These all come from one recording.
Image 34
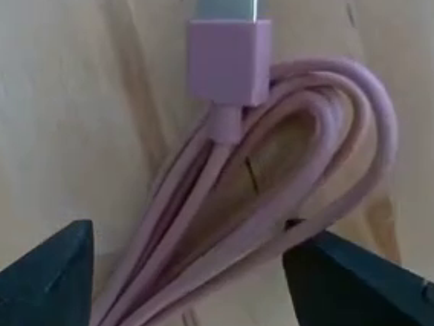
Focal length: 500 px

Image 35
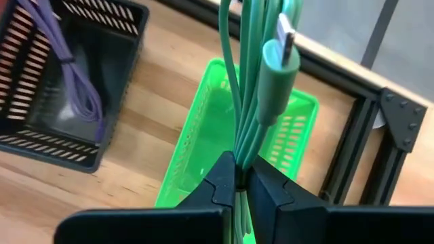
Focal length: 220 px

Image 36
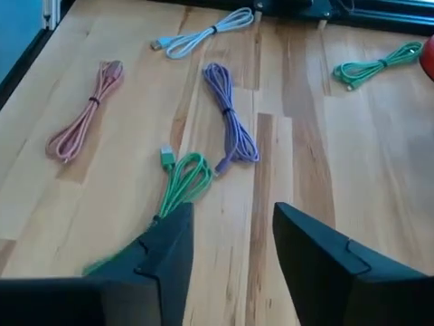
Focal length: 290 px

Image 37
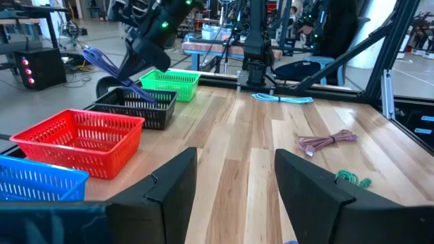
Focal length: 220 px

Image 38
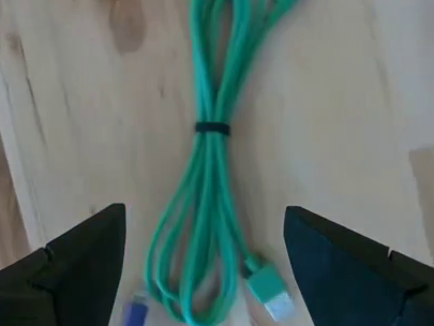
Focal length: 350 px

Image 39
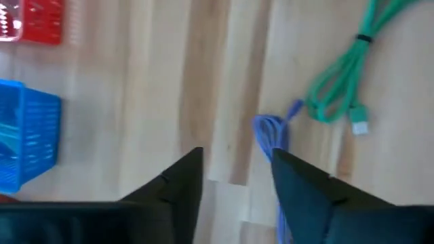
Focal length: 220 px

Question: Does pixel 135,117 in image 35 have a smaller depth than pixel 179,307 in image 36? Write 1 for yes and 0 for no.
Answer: 0

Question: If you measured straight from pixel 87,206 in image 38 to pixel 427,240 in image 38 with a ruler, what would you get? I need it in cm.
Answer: About 16.3 centimeters

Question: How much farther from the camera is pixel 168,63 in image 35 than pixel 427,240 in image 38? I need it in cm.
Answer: 7.2 centimeters

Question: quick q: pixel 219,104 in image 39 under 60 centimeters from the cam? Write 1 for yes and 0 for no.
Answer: 1

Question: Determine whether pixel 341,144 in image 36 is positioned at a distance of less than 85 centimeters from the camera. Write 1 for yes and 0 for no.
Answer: 1

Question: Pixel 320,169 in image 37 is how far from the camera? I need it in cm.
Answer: About 8.1 centimeters

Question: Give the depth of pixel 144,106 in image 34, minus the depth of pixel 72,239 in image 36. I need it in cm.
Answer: -16.8 centimeters

